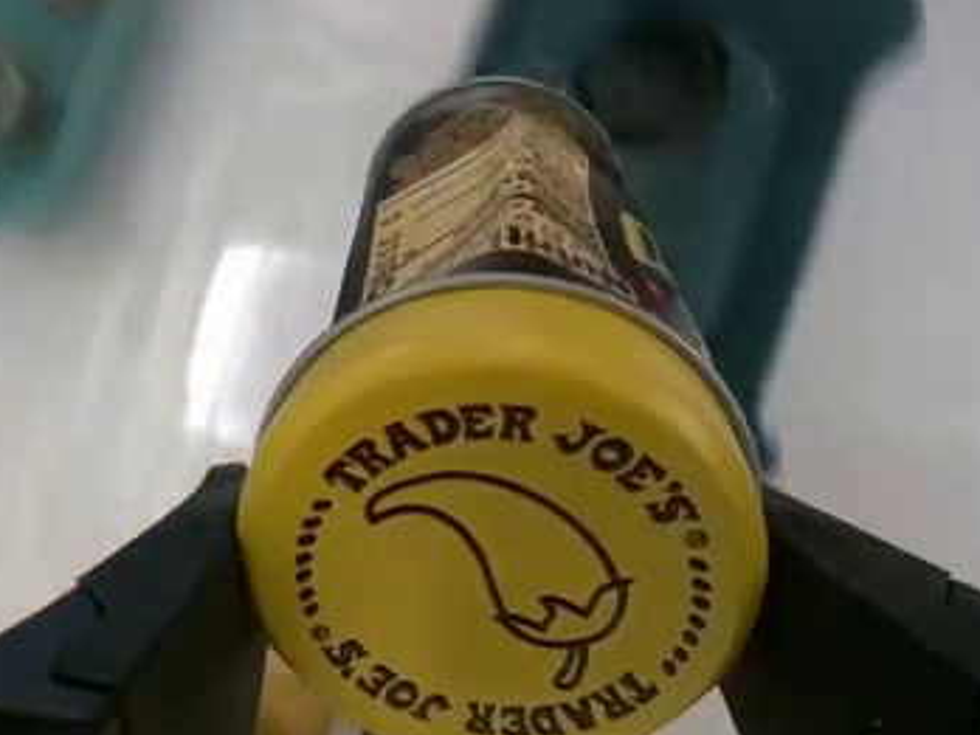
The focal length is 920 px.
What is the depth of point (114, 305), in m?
0.378
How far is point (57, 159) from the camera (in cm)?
31.9
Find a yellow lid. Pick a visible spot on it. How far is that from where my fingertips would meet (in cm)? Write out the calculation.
Where the fingertips would meet: at (478, 514), depth ≈ 11.0 cm
Yellow lid: at (508, 539), depth ≈ 7.8 cm
Forward = object depth - fingertip depth = 7.8 - 11.0 = -3.2 cm
Right of the fingertips ≈ 0.0 cm
Down from the fingertips ≈ -0.3 cm
Total distance = √(forward² + right² + down²) = √((-3.2)² + 0.0² + (-0.3)²) = 3.2 cm
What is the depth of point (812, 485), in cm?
38.1
